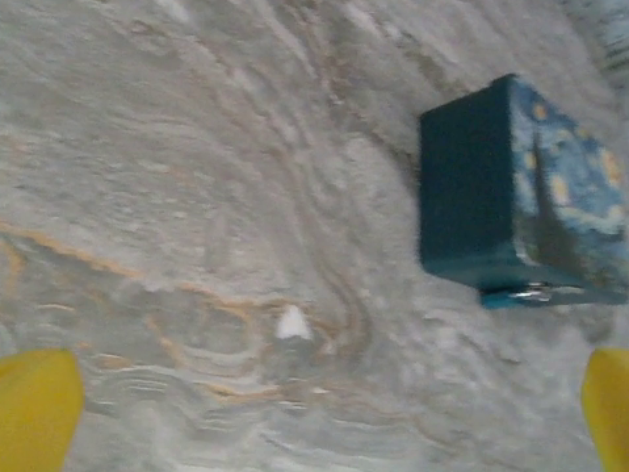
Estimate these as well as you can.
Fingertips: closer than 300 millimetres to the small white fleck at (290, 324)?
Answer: Yes.
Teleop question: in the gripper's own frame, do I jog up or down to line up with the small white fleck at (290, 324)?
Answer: Down.
